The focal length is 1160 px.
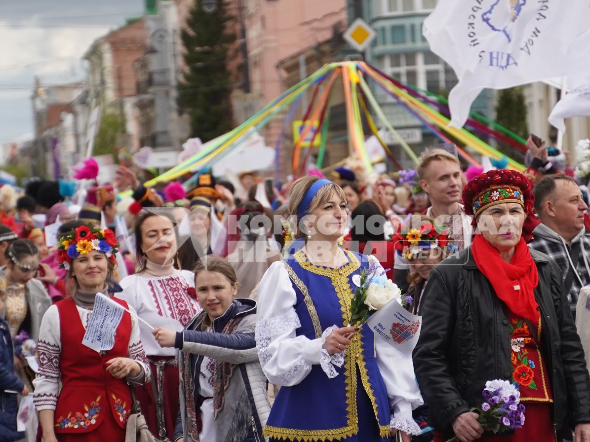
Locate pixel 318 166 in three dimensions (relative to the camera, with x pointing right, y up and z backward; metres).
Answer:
(0.43, 1.00, -21.61)

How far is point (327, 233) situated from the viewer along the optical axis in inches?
204

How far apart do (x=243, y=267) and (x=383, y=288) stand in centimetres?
385

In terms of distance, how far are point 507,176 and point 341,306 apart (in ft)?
3.31

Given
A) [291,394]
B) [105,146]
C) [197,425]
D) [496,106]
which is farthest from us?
[105,146]

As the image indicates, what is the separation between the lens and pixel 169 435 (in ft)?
22.3

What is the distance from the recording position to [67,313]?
20.5 feet

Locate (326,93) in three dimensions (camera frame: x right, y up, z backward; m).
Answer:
(0.55, 2.24, -20.55)

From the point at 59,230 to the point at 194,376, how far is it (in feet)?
7.65

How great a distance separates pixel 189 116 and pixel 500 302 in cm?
6304

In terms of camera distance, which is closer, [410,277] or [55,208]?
[410,277]

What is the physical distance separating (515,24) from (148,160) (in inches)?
588

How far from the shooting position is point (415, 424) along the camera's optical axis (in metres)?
5.21

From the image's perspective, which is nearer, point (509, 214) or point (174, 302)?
point (509, 214)

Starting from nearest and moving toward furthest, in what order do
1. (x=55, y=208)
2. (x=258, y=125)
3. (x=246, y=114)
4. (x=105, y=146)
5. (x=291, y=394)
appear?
(x=291, y=394), (x=55, y=208), (x=258, y=125), (x=246, y=114), (x=105, y=146)

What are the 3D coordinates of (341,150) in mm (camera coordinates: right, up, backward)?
(1866, 2815, -46202)

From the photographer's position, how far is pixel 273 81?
220ft

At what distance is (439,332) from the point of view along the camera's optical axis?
5.27m

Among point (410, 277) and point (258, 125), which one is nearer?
point (410, 277)

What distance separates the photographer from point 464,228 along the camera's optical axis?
7.05 metres

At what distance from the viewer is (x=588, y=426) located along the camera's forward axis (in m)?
5.24

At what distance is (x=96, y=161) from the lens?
56.3 feet

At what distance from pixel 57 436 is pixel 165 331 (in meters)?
1.25
